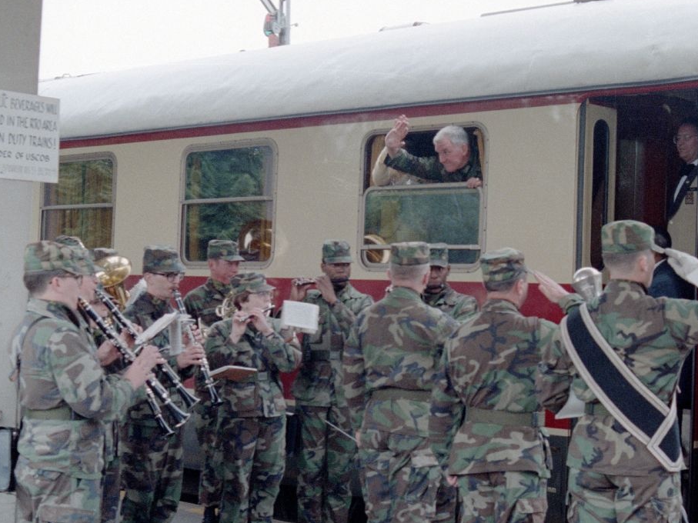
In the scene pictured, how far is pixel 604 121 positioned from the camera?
6.80m

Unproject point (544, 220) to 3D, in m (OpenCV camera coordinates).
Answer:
(1.15, -0.24, 6.72)

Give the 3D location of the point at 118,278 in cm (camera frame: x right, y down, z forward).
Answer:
(-147, 11, 742)

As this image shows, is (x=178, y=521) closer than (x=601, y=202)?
No

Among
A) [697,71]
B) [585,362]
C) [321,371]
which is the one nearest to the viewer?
[585,362]

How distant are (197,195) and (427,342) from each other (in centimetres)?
312

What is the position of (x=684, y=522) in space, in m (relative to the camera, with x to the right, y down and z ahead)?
(1.62, 1.26, 5.48)

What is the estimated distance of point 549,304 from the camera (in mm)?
6834

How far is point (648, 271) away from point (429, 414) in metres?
1.46

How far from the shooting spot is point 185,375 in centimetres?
716

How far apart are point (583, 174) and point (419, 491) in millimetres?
2055

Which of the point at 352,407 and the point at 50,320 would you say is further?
the point at 352,407

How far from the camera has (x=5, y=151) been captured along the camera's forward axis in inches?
225

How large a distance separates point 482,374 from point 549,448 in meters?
0.81

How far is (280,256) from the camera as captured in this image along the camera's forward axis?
26.7ft

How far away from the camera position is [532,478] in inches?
213

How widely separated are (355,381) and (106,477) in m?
1.50

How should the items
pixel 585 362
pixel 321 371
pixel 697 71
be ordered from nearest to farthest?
pixel 585 362 → pixel 697 71 → pixel 321 371

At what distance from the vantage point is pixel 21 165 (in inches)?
227

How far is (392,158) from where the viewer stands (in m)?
7.43

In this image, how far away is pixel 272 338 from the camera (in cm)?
714

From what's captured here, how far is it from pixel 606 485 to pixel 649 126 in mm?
2808

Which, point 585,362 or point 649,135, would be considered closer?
point 585,362
